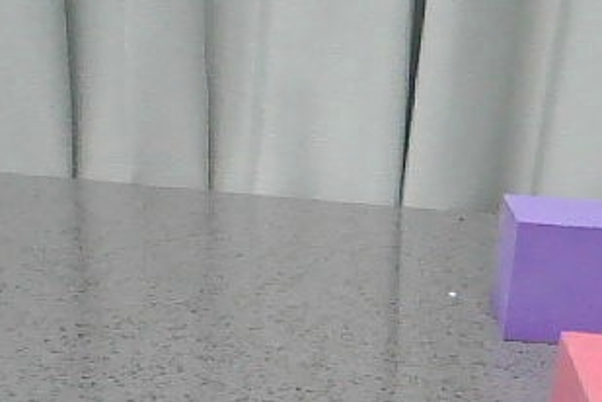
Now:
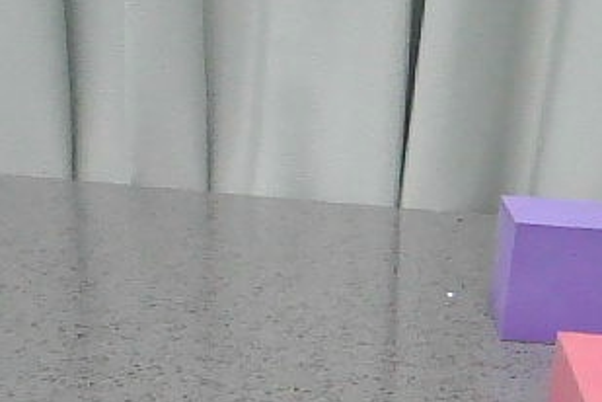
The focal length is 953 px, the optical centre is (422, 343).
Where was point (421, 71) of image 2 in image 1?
[423, 70]
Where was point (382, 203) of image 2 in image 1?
[384, 202]
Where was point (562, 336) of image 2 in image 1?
[565, 336]
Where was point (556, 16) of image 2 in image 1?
[557, 15]
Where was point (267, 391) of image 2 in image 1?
[269, 390]
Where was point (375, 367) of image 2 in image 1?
[376, 367]
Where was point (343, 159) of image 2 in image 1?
[345, 158]
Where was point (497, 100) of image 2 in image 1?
[499, 99]
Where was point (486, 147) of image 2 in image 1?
[487, 146]
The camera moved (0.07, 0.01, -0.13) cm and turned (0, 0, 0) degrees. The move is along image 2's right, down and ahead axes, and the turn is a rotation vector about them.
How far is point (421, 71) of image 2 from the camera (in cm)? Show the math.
Match in image 1: (423, 70)
Lens distortion: small
Without the rotation = (423, 70) rotated by (0, 0, 0) degrees = (423, 70)
Parallax in x = 423 - 421 = 2 px, too small to triangulate
Depth ≈ 68.4 cm
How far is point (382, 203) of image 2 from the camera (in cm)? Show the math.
Match in image 1: (384, 202)
Lens distortion: small
Without the rotation = (384, 202) rotated by (0, 0, 0) degrees = (384, 202)
Parallax in x = 384 - 382 = 2 px, too small to triangulate
Depth ≈ 72.2 cm
